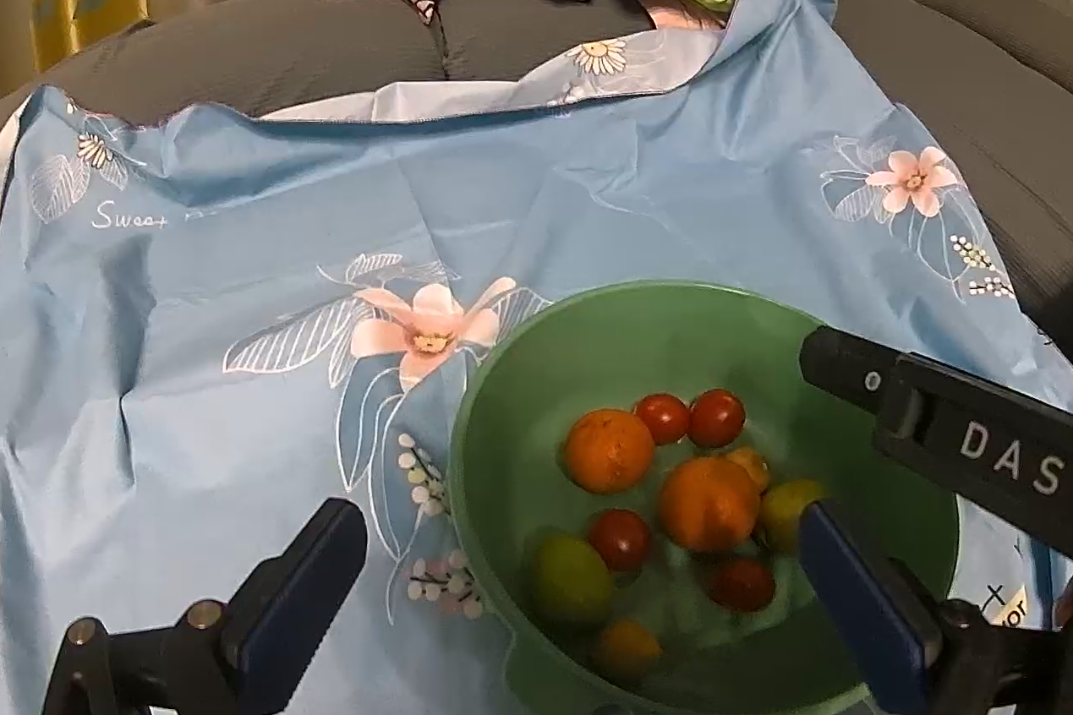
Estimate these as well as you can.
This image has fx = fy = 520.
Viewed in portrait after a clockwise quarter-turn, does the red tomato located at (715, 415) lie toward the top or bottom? Bottom.
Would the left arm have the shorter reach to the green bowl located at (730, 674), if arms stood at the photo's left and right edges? No.
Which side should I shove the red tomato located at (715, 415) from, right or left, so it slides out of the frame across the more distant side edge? Right.
